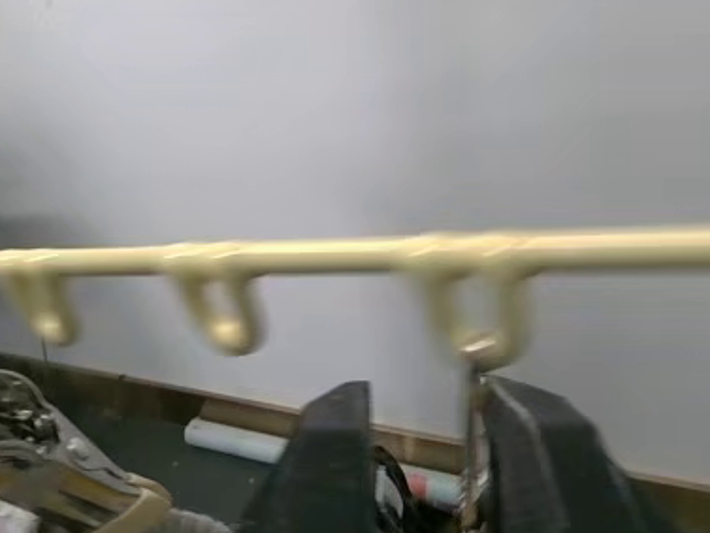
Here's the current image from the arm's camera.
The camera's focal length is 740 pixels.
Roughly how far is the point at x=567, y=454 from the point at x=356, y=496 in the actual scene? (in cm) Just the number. 2.3
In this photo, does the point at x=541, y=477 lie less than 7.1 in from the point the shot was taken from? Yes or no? yes
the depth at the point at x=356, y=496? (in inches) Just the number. 2.9
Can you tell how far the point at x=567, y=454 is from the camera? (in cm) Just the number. 7.7
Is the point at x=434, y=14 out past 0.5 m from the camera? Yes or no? yes
